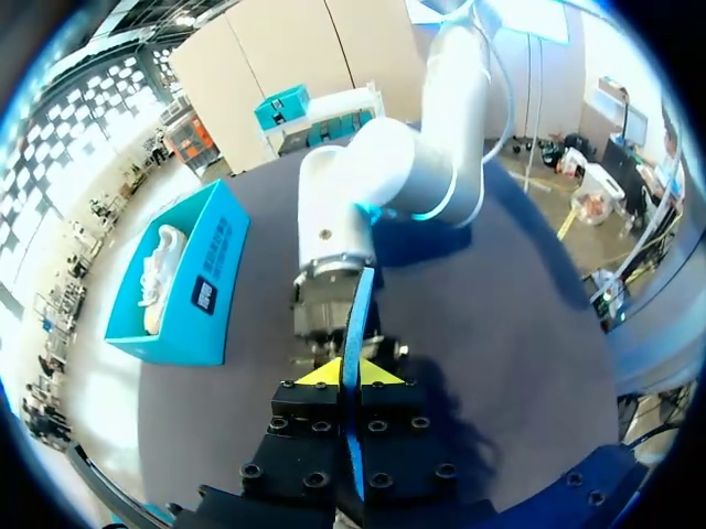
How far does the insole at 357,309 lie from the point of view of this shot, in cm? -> about 11.4 cm
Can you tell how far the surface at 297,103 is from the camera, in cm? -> about 105.9 cm
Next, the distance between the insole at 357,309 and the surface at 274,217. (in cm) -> about 47.0 cm
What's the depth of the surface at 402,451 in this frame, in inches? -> about 2.2 in
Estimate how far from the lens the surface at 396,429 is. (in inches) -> about 2.6 in
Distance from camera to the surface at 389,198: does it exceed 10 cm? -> yes
